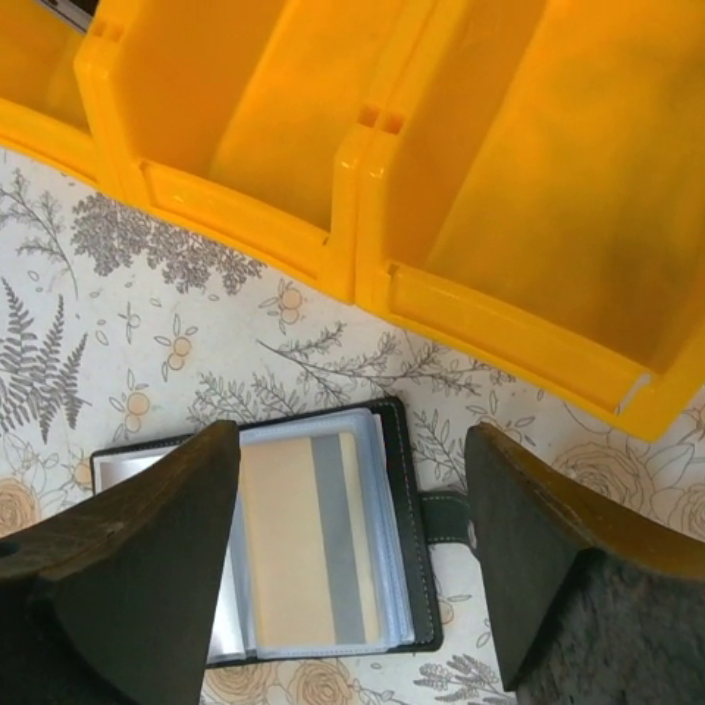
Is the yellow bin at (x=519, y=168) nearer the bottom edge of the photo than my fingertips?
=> No.
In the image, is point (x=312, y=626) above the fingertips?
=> No.
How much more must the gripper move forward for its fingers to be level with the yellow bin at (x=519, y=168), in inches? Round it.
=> About 6 inches.
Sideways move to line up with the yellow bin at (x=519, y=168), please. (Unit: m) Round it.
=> Right: 0.07 meters.
